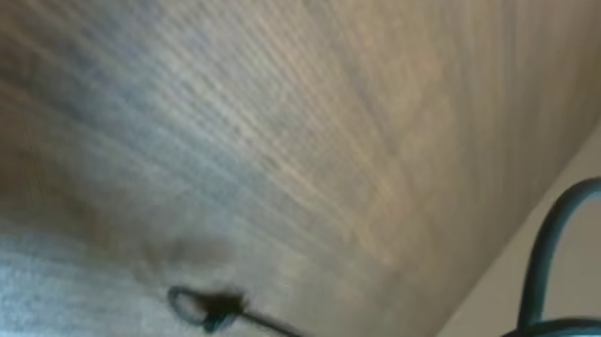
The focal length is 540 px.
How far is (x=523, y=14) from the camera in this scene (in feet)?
1.04

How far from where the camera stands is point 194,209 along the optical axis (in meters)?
0.19

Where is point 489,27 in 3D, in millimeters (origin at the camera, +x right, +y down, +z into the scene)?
(104, -77, 290)

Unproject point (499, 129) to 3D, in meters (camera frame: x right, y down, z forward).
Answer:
(0.156, -0.031, 0.411)

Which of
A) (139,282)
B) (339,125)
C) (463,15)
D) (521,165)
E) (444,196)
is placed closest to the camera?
(139,282)

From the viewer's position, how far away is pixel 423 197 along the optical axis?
370 millimetres

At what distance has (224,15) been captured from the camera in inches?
6.12

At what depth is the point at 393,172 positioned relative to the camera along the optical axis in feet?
1.00

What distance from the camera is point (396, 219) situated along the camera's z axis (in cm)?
35.4

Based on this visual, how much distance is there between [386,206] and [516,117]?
0.17m

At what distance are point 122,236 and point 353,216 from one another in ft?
0.49

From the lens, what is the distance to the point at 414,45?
0.24 m

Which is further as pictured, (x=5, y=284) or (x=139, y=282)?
(x=139, y=282)

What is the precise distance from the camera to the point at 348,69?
0.705 ft

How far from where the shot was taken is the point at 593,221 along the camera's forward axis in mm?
750

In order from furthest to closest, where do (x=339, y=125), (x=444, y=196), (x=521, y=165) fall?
(x=521, y=165) > (x=444, y=196) > (x=339, y=125)

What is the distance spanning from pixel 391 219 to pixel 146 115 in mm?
221

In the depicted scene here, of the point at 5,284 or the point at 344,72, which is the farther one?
the point at 344,72

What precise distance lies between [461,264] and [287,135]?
44.3 centimetres

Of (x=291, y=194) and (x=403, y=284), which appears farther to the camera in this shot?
(x=403, y=284)

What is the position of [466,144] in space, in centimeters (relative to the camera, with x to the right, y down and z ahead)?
(11.7, -1.7, 37.1)

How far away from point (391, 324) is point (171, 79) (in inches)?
16.53

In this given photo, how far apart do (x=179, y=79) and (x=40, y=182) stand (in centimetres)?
4.5
